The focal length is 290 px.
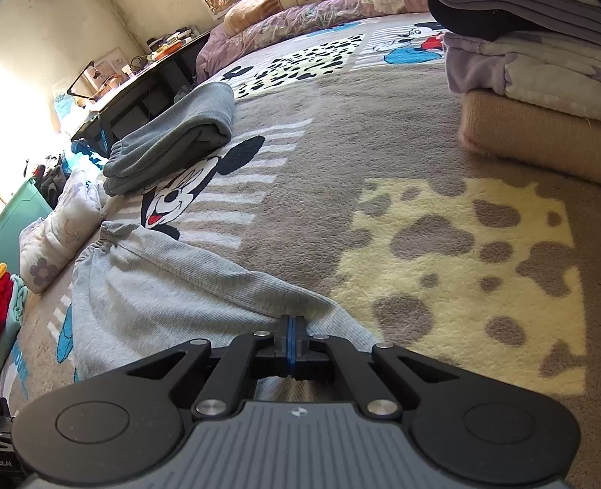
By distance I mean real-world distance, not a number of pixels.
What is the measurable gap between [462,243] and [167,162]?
14.72 inches

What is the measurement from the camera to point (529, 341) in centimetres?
9.5

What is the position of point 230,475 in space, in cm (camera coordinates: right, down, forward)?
(-1.2, 3.8, 3.6)

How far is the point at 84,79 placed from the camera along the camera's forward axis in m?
1.20

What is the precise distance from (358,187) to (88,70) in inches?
77.73

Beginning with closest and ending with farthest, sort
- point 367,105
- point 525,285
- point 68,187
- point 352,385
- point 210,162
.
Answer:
point 352,385
point 525,285
point 367,105
point 210,162
point 68,187

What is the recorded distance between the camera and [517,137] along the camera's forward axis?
141 millimetres

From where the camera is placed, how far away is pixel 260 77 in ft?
1.85

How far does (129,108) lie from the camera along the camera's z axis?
157.4 centimetres

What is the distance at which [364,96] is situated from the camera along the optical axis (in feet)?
0.95

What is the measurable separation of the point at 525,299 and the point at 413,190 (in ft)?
0.33

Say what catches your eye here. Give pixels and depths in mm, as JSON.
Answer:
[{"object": "cartoon blanket", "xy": [378, 147], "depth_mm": 220}]

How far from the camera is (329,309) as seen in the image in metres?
0.14

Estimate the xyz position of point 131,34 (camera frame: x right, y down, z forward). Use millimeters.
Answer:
(-1254, -1594, 1467)

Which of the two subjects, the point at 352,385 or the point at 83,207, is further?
the point at 83,207

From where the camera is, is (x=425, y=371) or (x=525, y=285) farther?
(x=525, y=285)

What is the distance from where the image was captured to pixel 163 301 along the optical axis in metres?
0.17

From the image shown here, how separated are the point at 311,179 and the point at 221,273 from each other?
106 mm
